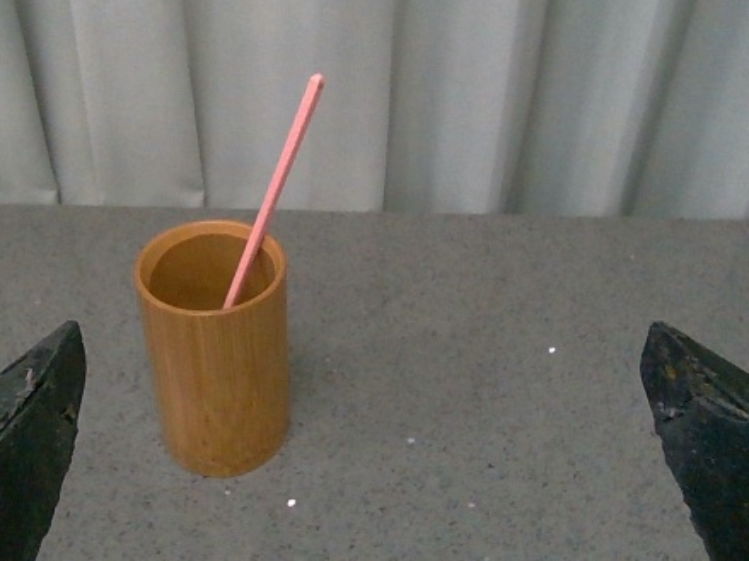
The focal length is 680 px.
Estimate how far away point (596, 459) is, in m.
0.409
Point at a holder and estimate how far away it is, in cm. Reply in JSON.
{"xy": [214, 350], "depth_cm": 34.5}
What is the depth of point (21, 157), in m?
0.625
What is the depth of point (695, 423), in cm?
8.7
